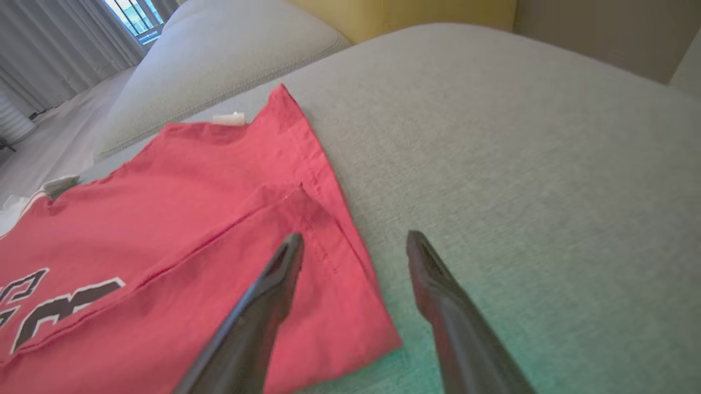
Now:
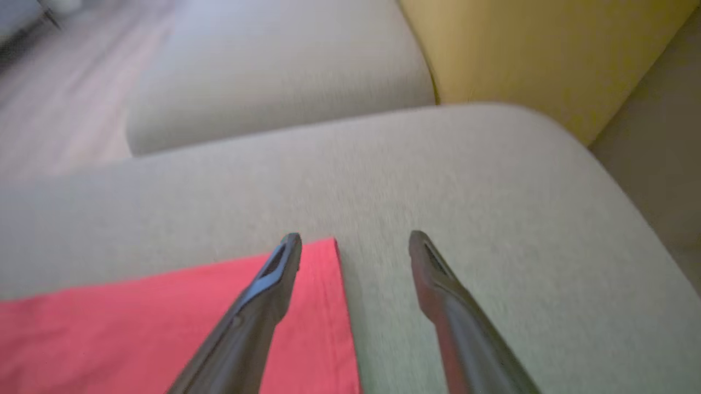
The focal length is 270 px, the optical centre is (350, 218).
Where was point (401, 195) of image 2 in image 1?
[338, 72]
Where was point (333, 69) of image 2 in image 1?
[267, 53]
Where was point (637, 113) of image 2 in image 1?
[526, 19]
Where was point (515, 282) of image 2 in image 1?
[445, 76]
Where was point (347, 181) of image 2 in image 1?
[292, 82]
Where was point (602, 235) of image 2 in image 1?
[505, 40]
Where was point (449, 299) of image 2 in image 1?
on the gripper
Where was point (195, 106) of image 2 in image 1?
[153, 116]
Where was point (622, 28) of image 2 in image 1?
out of view
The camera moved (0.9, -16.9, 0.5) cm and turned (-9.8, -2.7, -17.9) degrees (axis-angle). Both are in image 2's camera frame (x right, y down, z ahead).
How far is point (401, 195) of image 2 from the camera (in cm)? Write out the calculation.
Same point in image 1: (338, 72)
Lens distortion: small
Corrected for the turn = (338, 72) rotated by (9.8, 2.7, 17.9) degrees = (409, 12)
Shift in y = 12 − 195 = -183 px
Pixels from centre = 12 − 218 = -206 px
Depth = (focal length × move down − pixels from centre × move ahead) ÷ shift = (270 × (-16.9) − (-206) × 0.5) ÷ (-183) = (-4563 − (-103)) ÷ (-183) = -4460 ÷ (-183) = 24.4 cm
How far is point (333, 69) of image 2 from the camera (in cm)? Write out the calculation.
Same point in image 1: (267, 53)
Lens distortion: small
Corrected for the turn = (267, 53) rotated by (9.8, 2.7, 17.9) degrees = (339, -35)
Shift in y = -35 − 69 = -104 px
Pixels from centre = -35 − 218 = -253 px
Depth = (focal length × move down − pixels from centre × move ahead) ÷ shift = (270 × (-16.9) − (-253) × 0.5) ÷ (-104) = (-4563 − (-126.5)) ÷ (-104) = -4436.5 ÷ (-104) = 42.7 cm
